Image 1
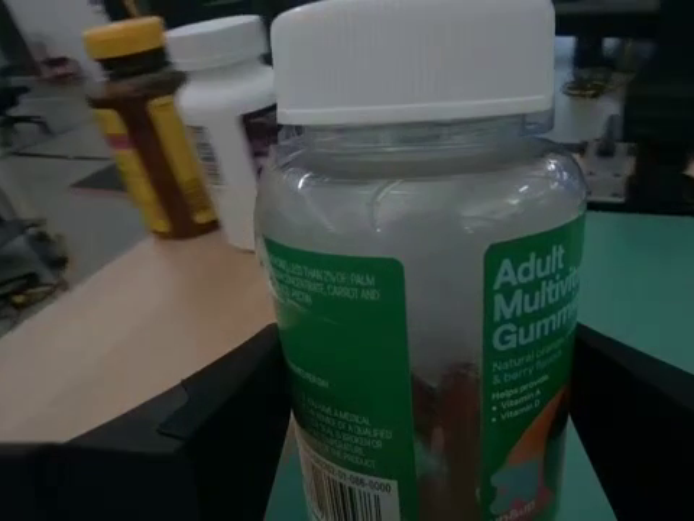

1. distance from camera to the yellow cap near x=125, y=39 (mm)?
282 mm
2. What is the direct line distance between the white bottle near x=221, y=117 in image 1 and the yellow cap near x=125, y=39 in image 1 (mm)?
80 mm
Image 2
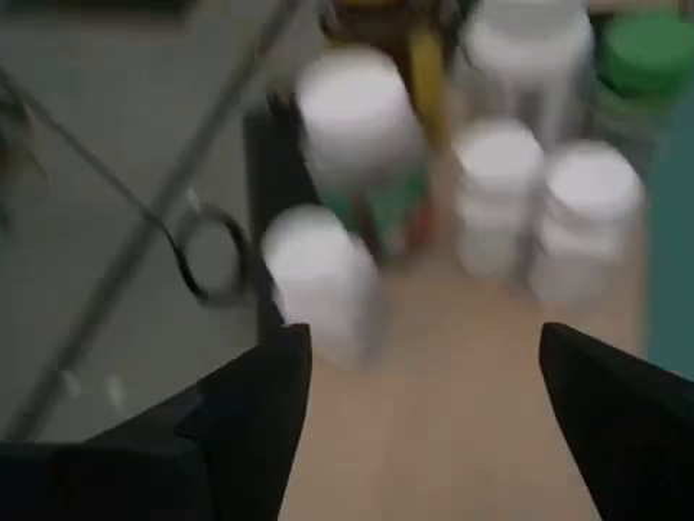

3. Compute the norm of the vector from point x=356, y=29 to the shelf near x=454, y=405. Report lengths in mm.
209 mm
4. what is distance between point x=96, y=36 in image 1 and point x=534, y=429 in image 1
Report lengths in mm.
313 mm
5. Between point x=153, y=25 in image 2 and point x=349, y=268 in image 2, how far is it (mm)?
2572 mm
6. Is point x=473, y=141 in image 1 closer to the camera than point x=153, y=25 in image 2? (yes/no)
Yes
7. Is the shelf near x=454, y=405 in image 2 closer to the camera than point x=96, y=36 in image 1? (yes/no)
Yes
